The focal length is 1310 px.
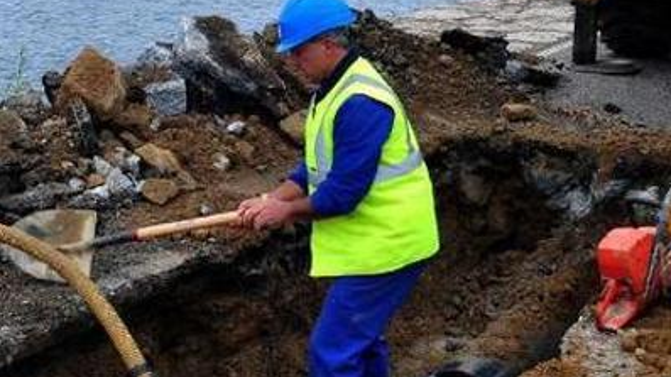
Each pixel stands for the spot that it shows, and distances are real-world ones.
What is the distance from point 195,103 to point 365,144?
14.3 feet

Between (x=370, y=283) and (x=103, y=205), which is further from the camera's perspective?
(x=103, y=205)

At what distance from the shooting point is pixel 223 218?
496 cm

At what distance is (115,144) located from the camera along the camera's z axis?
756 cm

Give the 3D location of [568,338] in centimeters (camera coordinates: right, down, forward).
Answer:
(104, 67, 594)

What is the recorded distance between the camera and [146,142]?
7663 mm

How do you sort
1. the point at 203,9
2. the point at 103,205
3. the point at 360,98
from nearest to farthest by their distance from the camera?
the point at 360,98
the point at 103,205
the point at 203,9

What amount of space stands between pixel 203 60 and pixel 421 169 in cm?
407

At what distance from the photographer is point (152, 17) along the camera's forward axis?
19.4 m

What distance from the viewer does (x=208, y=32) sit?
8652 millimetres

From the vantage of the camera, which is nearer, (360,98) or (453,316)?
(360,98)

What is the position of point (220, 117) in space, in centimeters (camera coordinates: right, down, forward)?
(-74, -46, 839)

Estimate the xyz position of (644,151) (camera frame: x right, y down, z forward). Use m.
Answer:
(1.88, -0.23, 8.08)

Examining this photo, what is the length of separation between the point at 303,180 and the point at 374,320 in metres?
0.59

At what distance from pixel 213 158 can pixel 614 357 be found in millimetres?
2873

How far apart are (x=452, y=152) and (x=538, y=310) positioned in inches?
71.0

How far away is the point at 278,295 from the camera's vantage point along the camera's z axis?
278 inches

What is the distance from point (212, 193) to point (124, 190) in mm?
503

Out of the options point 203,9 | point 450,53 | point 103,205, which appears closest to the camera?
point 103,205

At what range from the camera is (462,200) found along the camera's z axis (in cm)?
848

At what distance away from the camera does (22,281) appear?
596cm

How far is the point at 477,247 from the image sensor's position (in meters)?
8.37

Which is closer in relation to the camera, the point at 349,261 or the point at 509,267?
the point at 349,261
